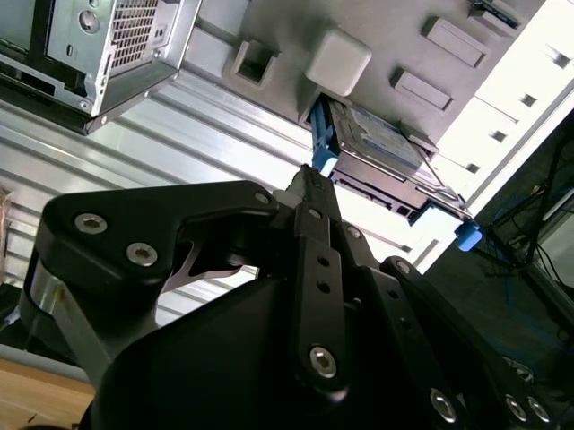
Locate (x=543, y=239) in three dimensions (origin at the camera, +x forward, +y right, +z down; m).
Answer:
(1.225, 0.899, 0.096)

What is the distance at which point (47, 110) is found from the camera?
0.18 meters

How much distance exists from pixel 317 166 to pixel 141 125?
0.23m

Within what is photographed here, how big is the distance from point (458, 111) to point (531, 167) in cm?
110.4

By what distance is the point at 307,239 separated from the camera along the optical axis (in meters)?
0.10

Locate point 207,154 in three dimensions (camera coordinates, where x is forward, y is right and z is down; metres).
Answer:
(0.373, -0.082, -0.061)

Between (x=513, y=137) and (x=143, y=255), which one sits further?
(x=513, y=137)

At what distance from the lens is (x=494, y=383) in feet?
0.27

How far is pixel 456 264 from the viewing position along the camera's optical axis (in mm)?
1448

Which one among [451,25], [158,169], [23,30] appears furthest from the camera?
[158,169]

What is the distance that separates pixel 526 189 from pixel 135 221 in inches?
57.49

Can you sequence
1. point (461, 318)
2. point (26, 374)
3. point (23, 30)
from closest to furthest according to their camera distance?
point (461, 318)
point (23, 30)
point (26, 374)

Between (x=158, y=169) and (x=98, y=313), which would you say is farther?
(x=158, y=169)

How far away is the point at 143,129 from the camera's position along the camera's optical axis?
362mm

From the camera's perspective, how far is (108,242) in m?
0.07

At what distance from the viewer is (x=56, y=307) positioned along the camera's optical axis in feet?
0.26

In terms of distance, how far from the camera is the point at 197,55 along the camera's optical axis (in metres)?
0.32

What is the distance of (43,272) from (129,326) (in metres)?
0.02

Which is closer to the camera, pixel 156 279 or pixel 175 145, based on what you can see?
pixel 156 279

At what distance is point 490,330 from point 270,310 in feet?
6.25

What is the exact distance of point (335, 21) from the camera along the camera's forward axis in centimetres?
29.9

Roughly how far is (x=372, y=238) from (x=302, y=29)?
0.24 metres

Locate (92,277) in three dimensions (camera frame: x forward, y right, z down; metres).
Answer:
(0.072, -0.039, 0.013)
